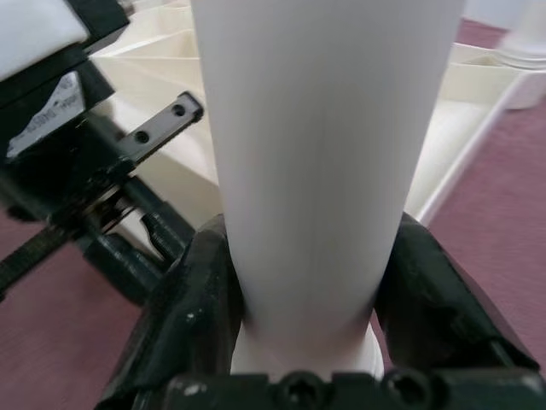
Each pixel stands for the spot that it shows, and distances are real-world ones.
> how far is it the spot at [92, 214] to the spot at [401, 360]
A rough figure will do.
Roughly 108 millimetres
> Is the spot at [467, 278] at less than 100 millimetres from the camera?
Yes
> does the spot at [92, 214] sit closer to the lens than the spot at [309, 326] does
No
